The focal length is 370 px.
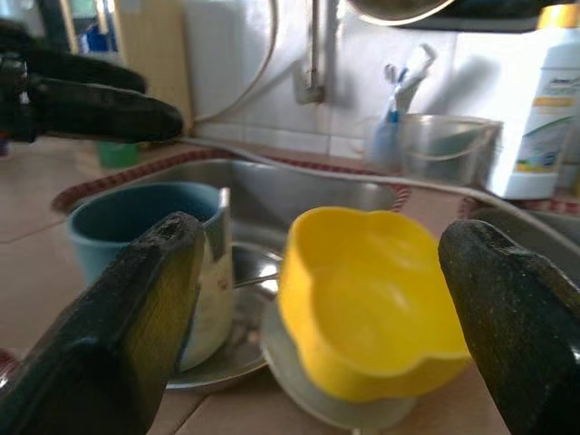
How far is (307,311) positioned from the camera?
142 mm

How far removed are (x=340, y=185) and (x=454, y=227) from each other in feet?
1.605

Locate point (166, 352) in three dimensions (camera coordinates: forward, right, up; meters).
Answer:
(0.073, -0.025, -0.028)

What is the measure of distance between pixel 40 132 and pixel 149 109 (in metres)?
0.052

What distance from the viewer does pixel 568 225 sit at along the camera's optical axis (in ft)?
1.495

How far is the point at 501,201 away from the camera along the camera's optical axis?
464mm

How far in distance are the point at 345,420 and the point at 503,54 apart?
0.534 m

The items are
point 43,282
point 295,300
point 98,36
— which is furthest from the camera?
point 98,36

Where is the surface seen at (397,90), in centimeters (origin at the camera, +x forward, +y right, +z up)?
(50.5, 15.1, 17.1)

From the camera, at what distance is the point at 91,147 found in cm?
69.8

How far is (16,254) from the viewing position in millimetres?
336

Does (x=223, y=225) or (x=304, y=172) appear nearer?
(x=223, y=225)

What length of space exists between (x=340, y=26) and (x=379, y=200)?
290mm

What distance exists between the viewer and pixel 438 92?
55.3 cm

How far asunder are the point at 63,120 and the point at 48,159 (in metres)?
0.562

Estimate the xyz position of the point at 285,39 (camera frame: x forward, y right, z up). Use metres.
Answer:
(0.633, -0.008, 0.303)

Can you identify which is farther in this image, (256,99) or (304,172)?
(256,99)

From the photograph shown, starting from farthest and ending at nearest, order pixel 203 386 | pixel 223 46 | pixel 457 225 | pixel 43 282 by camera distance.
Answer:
pixel 223 46
pixel 43 282
pixel 203 386
pixel 457 225

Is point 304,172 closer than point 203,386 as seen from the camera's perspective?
No

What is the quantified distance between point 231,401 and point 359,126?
20.56 inches

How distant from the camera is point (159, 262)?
6.9 centimetres

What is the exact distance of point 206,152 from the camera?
2.236ft

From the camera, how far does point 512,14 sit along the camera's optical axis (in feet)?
1.487
